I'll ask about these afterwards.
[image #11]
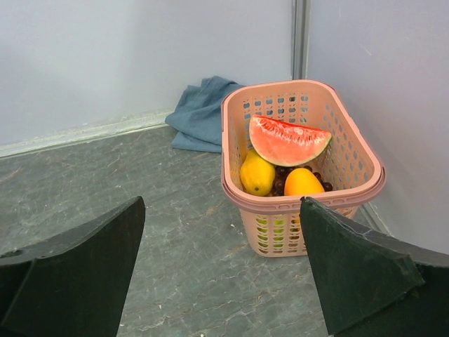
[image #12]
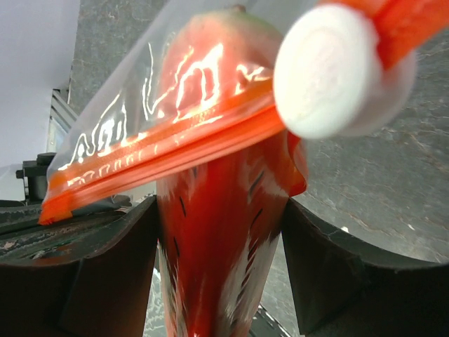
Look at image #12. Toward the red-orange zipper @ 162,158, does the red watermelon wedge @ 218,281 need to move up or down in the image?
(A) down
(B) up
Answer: (B) up
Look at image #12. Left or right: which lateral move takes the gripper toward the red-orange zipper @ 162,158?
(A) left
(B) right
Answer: (A) left
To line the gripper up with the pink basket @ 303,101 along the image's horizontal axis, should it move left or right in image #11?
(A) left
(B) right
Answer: (B) right
